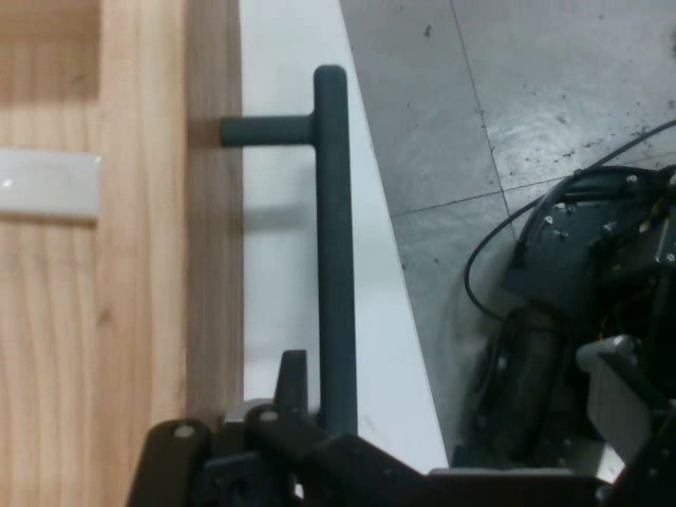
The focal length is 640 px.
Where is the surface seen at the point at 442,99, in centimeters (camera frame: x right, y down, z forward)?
(15.1, -22.4, 93.5)

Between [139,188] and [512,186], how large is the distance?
0.76 m

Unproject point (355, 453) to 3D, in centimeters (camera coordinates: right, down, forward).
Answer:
(0.3, 3.5, 11.1)

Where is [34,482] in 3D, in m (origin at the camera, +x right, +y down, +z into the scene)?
(-0.143, 0.108, 0.303)

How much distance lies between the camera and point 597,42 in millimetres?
946

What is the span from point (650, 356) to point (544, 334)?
145mm

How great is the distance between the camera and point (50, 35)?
0.33 metres

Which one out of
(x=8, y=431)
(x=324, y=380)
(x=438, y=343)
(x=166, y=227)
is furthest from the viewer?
(x=438, y=343)

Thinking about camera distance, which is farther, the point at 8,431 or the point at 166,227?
the point at 8,431

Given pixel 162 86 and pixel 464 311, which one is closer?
pixel 162 86

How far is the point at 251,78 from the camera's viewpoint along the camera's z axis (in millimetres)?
341

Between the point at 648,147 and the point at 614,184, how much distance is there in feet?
0.77

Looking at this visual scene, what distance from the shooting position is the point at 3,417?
0.31 metres

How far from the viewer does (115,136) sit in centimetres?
22.5

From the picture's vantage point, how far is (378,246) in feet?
1.05

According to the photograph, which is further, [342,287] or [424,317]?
[424,317]

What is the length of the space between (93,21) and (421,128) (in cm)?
65.7

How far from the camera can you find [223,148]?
0.902ft

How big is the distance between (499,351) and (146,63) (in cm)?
59.9

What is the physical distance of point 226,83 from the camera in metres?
0.29

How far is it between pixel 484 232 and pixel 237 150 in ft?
2.09

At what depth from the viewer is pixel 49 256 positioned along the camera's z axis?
319mm

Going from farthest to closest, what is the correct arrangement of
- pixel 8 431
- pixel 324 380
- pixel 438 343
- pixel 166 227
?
1. pixel 438 343
2. pixel 8 431
3. pixel 324 380
4. pixel 166 227
